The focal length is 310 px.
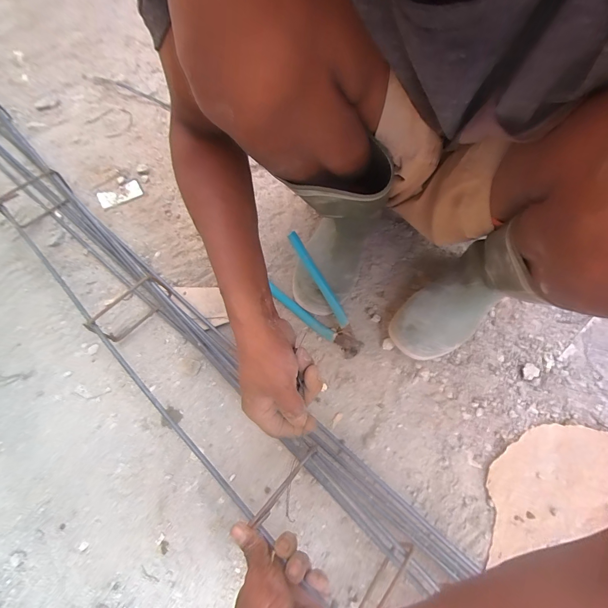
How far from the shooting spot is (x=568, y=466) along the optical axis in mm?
425

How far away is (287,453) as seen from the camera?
0.438 metres

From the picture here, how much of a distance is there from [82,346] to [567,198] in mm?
585

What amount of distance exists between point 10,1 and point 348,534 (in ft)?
4.480

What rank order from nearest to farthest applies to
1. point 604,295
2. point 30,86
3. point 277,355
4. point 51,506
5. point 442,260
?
point 604,295 → point 277,355 → point 51,506 → point 442,260 → point 30,86

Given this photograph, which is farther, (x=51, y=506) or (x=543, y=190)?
(x=51, y=506)

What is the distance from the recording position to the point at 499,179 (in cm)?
26.2

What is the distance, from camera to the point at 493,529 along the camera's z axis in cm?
40.4

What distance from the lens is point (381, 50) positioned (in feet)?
0.649

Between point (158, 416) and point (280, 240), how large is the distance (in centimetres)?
34.6

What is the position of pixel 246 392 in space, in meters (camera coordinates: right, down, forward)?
(-0.053, 0.081, 0.289)

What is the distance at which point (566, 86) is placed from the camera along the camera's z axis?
0.166 meters

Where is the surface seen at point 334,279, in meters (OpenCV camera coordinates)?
(0.049, -0.039, 0.506)

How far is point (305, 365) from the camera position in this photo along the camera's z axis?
0.312 meters

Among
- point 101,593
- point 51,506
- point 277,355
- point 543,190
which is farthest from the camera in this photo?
point 51,506

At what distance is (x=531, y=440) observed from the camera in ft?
1.443

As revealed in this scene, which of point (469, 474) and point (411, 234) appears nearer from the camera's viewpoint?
point (469, 474)

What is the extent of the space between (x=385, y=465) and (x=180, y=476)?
27.5cm

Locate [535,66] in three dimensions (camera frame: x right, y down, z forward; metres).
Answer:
(0.118, -0.121, 0.161)

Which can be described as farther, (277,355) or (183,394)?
(183,394)

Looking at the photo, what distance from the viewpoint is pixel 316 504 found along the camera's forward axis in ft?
1.346

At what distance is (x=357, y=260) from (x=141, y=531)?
469 millimetres

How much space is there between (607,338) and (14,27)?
4.648ft
